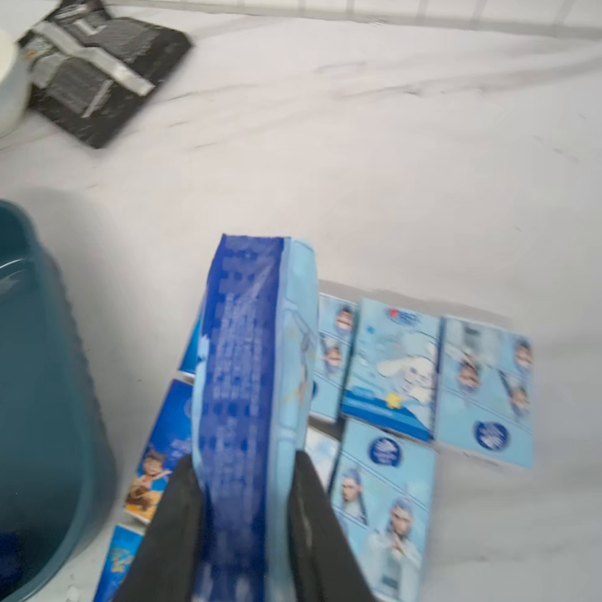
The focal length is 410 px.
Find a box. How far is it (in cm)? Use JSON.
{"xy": [485, 397], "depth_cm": 24.0}
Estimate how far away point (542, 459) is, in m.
0.246
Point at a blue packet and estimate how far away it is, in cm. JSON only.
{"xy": [391, 382], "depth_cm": 24.9}
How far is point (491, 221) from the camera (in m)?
0.323
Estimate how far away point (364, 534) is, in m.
0.216
